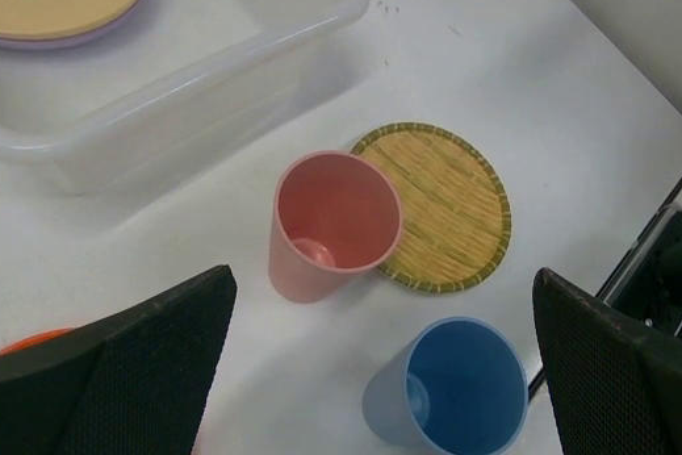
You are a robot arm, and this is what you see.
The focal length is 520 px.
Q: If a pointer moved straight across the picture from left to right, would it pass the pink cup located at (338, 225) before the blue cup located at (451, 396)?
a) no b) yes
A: b) yes
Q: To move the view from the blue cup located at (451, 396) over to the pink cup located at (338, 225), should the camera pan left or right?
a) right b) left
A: b) left
